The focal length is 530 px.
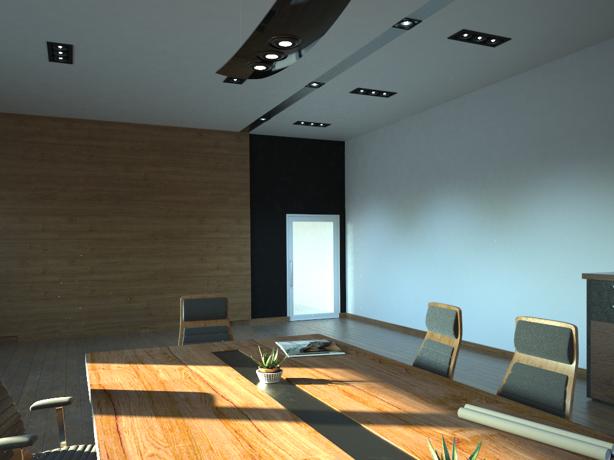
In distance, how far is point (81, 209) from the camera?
29.6ft

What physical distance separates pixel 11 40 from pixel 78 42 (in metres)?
0.68

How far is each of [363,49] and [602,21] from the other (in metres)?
2.40

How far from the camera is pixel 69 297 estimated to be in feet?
29.5

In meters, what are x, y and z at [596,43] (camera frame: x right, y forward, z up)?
(3.18, 5.82, 2.31)

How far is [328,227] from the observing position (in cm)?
1108

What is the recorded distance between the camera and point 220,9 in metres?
4.91

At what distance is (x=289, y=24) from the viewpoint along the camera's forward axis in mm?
2447

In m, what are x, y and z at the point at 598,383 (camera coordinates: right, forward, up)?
(2.77, 5.06, -1.23)

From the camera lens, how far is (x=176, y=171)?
31.7 ft

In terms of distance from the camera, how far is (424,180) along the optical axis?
8701 millimetres

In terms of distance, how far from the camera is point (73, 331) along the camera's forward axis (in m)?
9.00

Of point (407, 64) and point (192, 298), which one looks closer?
point (192, 298)

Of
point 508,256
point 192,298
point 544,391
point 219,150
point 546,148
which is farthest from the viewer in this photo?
point 219,150

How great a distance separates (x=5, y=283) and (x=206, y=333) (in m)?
5.84

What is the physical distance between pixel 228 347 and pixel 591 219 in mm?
4415

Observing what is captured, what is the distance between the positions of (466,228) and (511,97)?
189 centimetres

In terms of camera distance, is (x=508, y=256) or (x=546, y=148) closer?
(x=546, y=148)

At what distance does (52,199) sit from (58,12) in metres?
4.57

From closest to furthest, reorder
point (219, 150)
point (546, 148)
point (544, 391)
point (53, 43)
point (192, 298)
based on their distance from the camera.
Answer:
point (544, 391), point (192, 298), point (53, 43), point (546, 148), point (219, 150)

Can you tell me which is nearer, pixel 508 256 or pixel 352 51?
pixel 352 51

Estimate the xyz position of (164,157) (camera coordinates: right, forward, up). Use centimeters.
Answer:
(-257, 959, 175)

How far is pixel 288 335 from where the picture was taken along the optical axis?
9062mm
